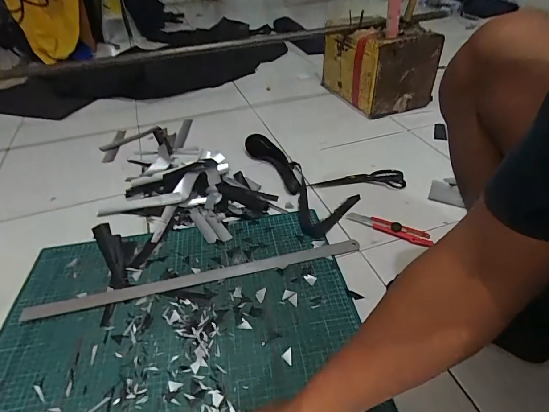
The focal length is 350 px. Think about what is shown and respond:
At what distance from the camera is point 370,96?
1.103m

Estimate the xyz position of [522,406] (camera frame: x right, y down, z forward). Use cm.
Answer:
(33.9, 27.4, 47.9)

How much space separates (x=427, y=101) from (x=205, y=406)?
3.654 feet

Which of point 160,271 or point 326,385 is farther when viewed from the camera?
point 160,271

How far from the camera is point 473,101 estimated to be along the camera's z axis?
37.4 centimetres

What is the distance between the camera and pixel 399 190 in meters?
0.855

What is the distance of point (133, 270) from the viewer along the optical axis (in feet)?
2.274

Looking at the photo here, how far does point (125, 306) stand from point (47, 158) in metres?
0.725

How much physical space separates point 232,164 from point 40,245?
0.492 metres

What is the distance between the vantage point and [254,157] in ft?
3.292

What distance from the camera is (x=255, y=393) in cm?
50.2

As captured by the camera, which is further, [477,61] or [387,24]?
[387,24]

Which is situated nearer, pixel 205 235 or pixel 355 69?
pixel 205 235

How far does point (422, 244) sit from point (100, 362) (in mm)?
610

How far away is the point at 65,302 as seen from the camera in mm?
647

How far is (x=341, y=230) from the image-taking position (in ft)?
2.468

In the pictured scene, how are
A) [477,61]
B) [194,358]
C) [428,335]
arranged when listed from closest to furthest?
[428,335] → [477,61] → [194,358]

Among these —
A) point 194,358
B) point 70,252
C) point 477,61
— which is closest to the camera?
point 477,61

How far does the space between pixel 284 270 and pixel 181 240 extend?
0.790 feet

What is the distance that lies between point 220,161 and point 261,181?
137mm

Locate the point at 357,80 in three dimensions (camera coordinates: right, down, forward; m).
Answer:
(0.260, -0.393, 1.106)

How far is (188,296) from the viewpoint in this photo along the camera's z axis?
638mm

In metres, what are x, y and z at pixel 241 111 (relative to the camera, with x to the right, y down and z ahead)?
(-0.121, -0.344, 1.288)
